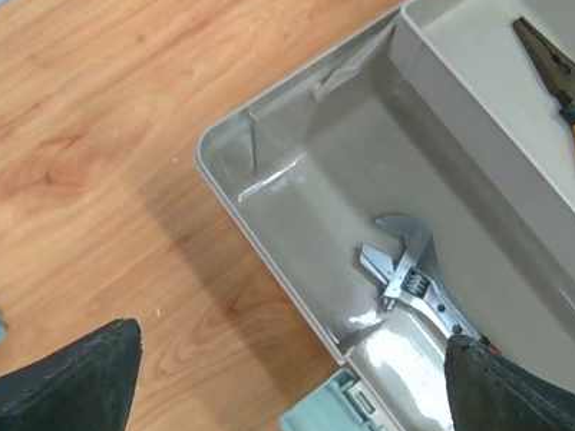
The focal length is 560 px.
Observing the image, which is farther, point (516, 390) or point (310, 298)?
point (310, 298)

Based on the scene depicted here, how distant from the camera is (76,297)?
16.86 inches

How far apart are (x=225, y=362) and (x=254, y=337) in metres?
0.03

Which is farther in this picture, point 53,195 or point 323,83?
point 53,195

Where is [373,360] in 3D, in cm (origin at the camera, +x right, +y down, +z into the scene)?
(6.7, 11.2, 42.5)

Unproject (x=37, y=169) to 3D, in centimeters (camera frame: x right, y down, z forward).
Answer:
(-20.0, -3.6, 45.5)

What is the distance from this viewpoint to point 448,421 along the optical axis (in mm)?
416

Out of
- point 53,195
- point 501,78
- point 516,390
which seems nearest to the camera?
point 516,390

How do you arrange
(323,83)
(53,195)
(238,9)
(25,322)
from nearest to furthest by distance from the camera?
1. (323,83)
2. (25,322)
3. (53,195)
4. (238,9)

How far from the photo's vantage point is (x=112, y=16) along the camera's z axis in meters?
0.50

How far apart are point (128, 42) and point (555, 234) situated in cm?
37.3

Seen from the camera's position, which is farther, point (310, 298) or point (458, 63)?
point (310, 298)

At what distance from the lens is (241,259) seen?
0.45 meters

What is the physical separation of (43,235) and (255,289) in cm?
17.2

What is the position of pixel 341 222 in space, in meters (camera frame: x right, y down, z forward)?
(0.044, 0.006, 0.456)

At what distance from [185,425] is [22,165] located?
0.24 meters

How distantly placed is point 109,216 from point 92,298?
2.61 inches

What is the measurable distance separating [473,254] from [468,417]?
0.35m

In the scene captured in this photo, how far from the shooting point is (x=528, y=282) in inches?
17.87

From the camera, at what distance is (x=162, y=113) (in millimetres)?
476

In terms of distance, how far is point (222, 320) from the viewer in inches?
16.98

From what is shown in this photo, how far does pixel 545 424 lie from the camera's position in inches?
3.34

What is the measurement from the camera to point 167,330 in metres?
0.43
